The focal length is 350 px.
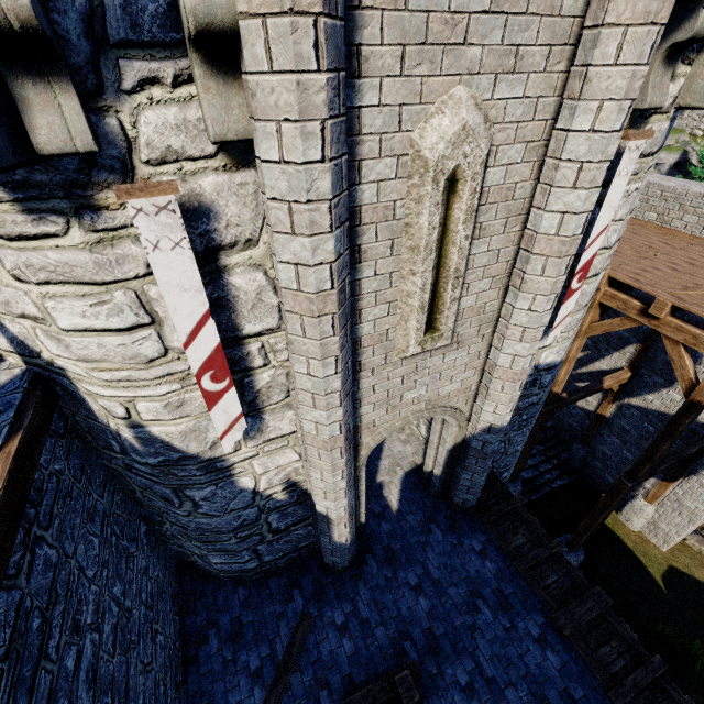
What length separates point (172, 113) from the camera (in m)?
2.40

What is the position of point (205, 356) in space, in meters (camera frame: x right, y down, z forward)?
(-1.36, 0.05, 3.26)

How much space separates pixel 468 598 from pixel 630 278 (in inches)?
283

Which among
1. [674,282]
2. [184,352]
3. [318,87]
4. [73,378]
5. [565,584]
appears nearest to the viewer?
[318,87]

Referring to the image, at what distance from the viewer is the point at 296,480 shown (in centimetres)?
543

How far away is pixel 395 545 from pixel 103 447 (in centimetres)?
554

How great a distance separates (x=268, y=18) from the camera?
6.38 feet

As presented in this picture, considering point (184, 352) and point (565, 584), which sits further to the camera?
point (565, 584)

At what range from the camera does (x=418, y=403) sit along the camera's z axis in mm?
5480

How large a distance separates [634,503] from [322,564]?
12204 millimetres

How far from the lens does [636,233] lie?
31.0 feet

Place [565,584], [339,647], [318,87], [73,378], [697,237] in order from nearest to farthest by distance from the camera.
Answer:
[318,87] < [73,378] < [339,647] < [565,584] < [697,237]

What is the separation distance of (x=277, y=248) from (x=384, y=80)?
1548 millimetres

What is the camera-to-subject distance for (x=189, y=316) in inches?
117

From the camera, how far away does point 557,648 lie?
5.84 meters

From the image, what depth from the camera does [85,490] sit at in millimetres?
4320

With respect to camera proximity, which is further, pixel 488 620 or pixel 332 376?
pixel 488 620

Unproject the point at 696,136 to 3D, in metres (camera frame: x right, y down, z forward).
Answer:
(30.52, -19.03, 31.16)

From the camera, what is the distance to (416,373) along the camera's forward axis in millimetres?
5031

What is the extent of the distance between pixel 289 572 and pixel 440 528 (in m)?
3.17

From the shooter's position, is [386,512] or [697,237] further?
[697,237]

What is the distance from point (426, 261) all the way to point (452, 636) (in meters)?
6.29

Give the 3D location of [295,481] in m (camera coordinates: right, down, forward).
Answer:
(-0.88, 2.00, 5.44)
